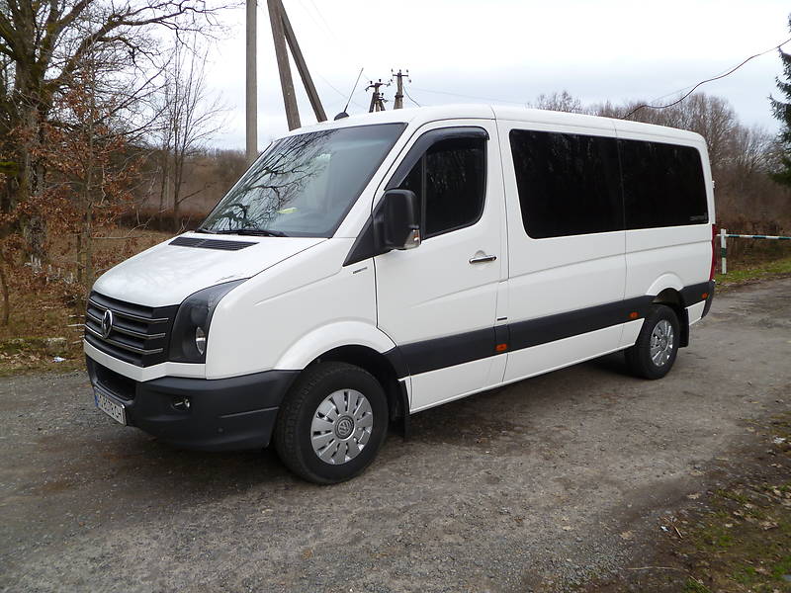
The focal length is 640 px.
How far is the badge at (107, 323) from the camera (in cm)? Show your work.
Endpoints: (107, 309), (106, 338)
Actual size ≈ 16.3 cm
Size in pixels = √((107 - 106)² + (338 - 309)²) = 29 px
Depth = focal length × actual size / size in pixels = 640 × 16.3 / 29 = 359.7 cm
